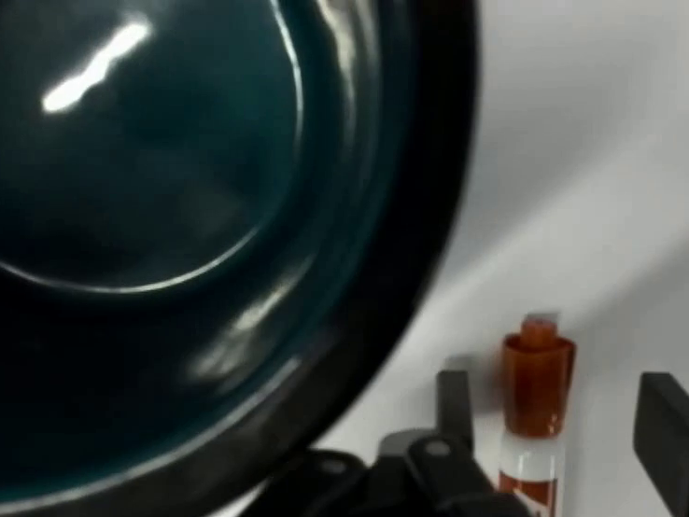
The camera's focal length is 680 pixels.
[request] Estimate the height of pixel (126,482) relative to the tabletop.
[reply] 0.088 meters
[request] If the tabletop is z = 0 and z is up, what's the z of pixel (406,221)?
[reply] 0.090 meters
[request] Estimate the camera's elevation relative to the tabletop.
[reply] 0.164 meters
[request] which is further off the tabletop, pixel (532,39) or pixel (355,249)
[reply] Pixel (355,249)
